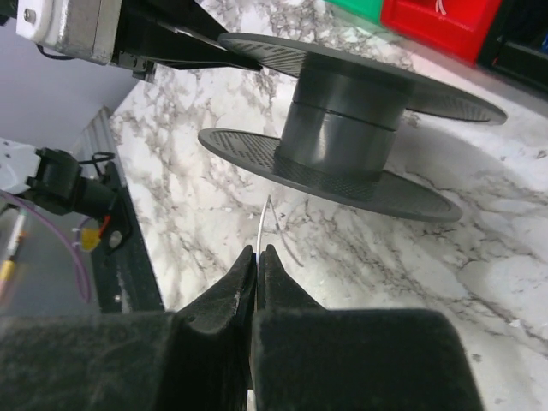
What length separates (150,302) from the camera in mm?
471

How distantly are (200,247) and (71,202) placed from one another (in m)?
0.247

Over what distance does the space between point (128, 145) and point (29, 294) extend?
1.246 feet

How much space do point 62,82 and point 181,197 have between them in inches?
17.45

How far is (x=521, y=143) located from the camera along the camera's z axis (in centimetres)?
27.4

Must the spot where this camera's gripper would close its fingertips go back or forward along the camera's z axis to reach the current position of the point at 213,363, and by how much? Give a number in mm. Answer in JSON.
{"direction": "back", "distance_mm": 98}

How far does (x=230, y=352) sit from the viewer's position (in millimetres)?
52

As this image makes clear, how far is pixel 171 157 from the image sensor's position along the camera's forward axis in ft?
1.818

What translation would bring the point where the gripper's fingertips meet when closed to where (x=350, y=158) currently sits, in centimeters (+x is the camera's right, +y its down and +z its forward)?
(5.0, -4.9, 5.2)

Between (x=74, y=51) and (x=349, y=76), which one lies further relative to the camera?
(x=349, y=76)

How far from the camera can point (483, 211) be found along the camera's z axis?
27.4 cm

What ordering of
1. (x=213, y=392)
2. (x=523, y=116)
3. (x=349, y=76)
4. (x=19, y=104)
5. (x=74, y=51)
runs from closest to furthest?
(x=213, y=392)
(x=74, y=51)
(x=349, y=76)
(x=523, y=116)
(x=19, y=104)

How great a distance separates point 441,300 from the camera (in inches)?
10.71

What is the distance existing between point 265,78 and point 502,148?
319 millimetres

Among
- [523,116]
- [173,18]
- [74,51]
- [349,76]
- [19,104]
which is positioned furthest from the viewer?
[19,104]

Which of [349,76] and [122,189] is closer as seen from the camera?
[349,76]

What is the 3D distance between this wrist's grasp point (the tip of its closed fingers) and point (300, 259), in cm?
21.4

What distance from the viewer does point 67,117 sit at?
0.756 meters

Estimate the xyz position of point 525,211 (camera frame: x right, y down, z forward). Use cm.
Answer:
(19.4, 0.2, 25.8)

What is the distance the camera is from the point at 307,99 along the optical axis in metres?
0.206

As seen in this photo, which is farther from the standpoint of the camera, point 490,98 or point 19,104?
point 19,104

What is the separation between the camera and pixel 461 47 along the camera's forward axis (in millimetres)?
291

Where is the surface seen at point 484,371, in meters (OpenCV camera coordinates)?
(0.152, 0.119, 0.242)

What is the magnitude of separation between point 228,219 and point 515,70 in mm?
330

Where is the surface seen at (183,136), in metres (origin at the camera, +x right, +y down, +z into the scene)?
(-0.153, -0.118, 0.553)

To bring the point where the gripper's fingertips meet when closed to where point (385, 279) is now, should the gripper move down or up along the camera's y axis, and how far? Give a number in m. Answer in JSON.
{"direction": "down", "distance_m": 0.045}

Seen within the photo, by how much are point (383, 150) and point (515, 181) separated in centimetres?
14.0
